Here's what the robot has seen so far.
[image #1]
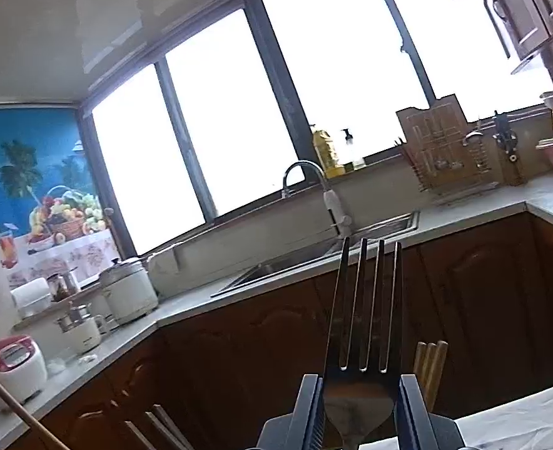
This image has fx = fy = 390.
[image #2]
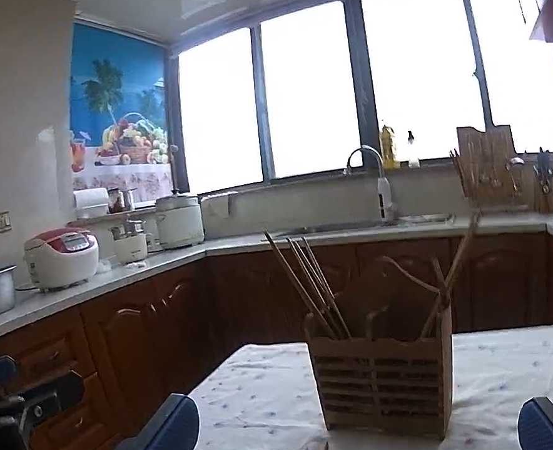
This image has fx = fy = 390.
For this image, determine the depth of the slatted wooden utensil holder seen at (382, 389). Approximately 36 cm
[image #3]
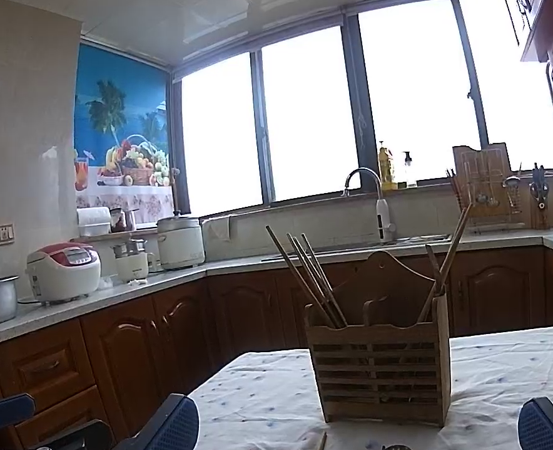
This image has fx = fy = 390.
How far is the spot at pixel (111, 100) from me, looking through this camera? Approximately 220 cm
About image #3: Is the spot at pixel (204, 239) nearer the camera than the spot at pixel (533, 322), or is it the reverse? The spot at pixel (533, 322)
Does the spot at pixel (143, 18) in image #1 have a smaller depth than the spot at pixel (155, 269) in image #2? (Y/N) N
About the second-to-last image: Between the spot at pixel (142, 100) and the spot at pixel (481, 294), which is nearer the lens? The spot at pixel (481, 294)
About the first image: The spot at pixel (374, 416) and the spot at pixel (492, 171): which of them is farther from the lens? The spot at pixel (492, 171)
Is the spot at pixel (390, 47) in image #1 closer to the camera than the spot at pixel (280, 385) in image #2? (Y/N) N
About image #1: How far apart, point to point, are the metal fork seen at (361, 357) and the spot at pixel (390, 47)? Approximately 190 cm
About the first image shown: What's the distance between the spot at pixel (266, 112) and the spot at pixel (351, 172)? Approximately 61 cm
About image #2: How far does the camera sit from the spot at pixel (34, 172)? Approximately 155 cm
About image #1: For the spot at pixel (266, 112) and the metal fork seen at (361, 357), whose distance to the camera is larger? The spot at pixel (266, 112)
